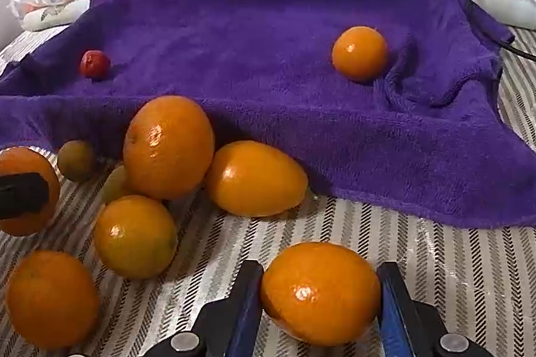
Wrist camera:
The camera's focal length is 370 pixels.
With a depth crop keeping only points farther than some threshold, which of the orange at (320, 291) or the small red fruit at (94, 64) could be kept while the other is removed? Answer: The small red fruit
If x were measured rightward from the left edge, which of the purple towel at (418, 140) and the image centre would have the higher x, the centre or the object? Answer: The object
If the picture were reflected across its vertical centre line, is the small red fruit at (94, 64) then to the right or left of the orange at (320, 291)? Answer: Right
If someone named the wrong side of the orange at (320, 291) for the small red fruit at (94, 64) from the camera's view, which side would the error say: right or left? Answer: Right
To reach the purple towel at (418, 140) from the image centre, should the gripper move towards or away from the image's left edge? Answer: Away from
